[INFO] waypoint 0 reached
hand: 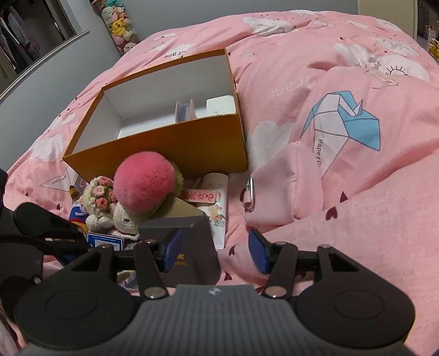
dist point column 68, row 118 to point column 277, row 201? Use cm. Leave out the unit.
71.3
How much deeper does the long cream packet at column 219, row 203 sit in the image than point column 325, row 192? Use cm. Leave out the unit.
10.8
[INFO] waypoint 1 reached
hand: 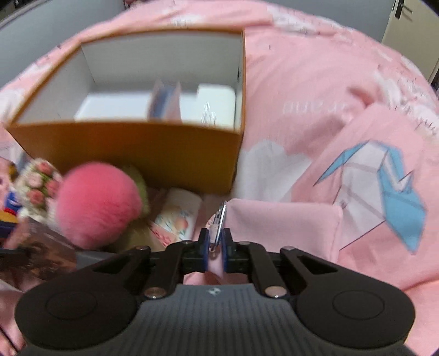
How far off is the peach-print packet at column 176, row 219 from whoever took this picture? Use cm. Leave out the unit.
22.1
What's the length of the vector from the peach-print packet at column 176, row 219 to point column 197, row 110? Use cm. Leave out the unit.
15.2
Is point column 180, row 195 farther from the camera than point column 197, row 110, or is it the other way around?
point column 197, row 110
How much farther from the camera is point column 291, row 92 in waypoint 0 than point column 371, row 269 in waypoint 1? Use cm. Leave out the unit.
15.5
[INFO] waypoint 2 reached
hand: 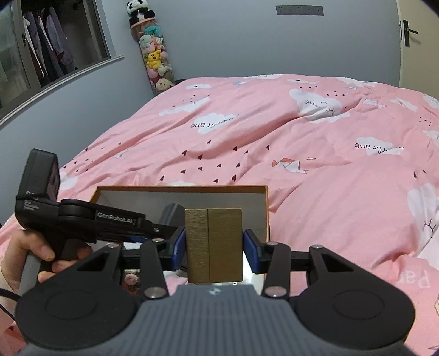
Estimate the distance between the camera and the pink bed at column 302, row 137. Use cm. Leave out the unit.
52.4
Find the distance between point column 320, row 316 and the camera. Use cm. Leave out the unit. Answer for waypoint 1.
4.2
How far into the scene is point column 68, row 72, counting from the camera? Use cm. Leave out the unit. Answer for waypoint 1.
25.3
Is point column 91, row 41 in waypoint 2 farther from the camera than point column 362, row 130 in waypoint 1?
Yes.
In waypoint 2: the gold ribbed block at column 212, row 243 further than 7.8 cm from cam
Yes.
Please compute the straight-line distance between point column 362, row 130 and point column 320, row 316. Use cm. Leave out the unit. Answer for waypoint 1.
17.8
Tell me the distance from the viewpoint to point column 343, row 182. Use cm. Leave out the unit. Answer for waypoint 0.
16.9
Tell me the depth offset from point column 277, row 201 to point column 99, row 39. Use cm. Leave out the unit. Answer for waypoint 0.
128.5
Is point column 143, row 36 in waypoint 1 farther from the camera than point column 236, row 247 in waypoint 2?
Yes.
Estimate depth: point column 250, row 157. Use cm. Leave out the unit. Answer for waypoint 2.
47.0
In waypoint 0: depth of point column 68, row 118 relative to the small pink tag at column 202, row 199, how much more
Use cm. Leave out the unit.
25.0
